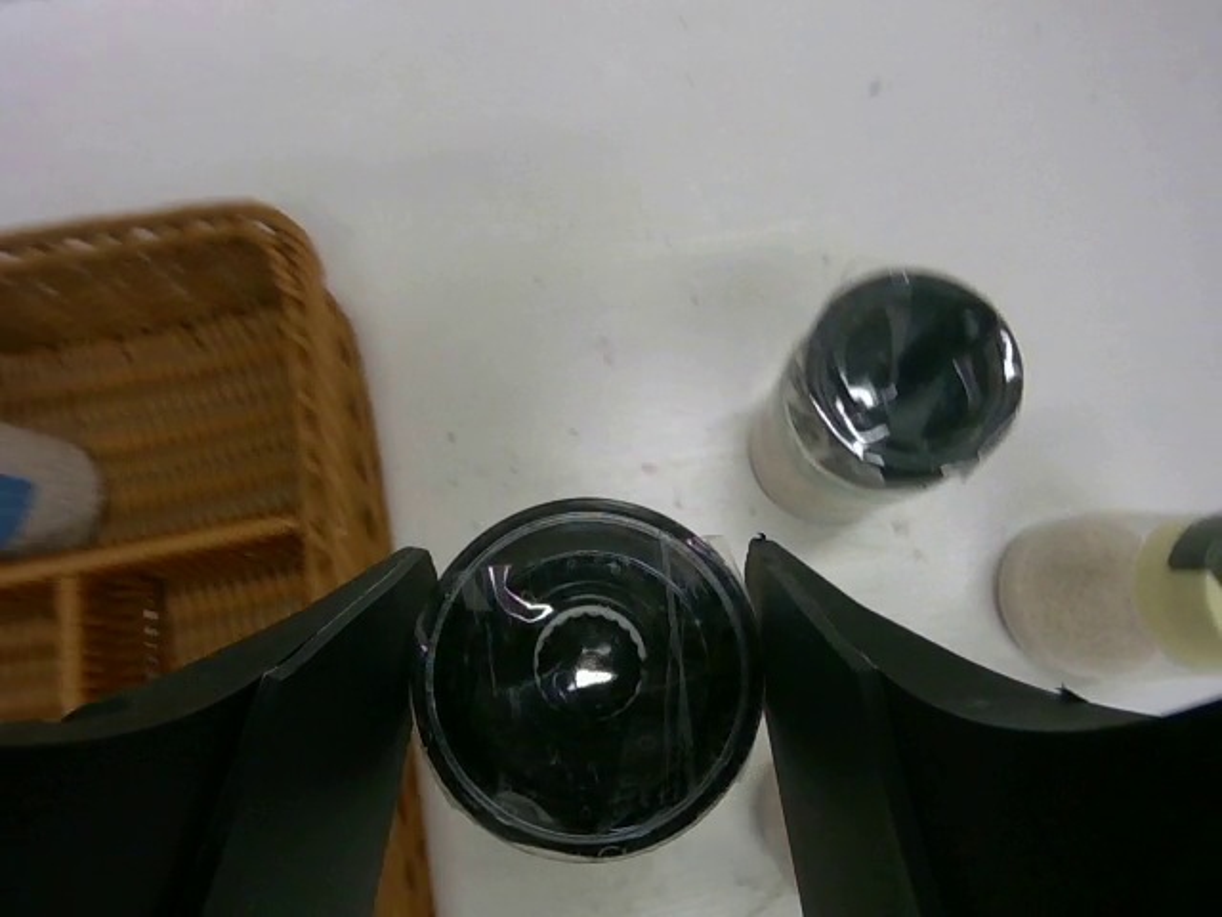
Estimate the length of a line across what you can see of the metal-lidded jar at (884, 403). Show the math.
Actual span ≈ 5.8 cm
Opposite edges: (801, 344), (972, 466)
Span in the image = √((972 − 801)² + (466 − 344)²) = 210 px
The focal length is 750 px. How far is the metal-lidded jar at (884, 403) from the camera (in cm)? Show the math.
Distance from the camera = focal length × actual span ÷ span in the image = 750 × 5.8 ÷ 210 = 20.7 cm
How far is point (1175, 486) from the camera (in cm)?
30.9
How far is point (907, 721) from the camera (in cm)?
6.7
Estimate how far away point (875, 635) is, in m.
0.09
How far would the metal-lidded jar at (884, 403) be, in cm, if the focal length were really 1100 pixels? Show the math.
Distance from the camera = focal length × actual span ÷ span in the image = 1100 × 5.8 ÷ 210 = 30.4 cm
